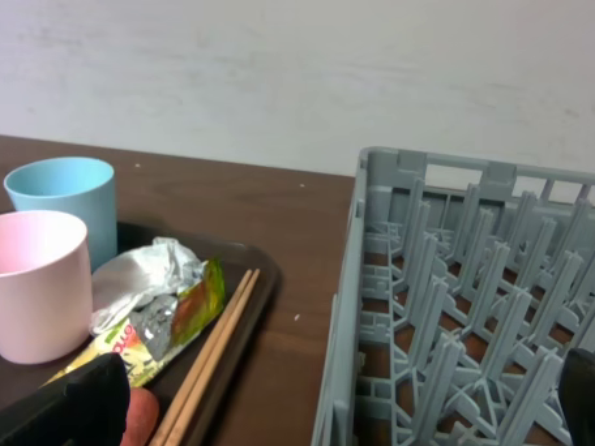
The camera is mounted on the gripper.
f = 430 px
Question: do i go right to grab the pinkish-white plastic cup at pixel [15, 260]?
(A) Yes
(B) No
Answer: (B)

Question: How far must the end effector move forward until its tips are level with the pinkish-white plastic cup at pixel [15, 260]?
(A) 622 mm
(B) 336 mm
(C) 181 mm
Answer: (C)

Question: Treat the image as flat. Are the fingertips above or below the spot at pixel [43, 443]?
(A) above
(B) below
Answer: (A)

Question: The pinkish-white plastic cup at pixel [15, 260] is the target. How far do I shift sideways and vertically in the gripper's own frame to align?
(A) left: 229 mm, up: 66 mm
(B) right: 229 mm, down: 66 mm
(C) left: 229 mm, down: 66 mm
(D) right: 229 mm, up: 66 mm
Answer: (C)

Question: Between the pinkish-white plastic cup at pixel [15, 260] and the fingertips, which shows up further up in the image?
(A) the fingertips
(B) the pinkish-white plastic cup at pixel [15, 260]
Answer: (B)

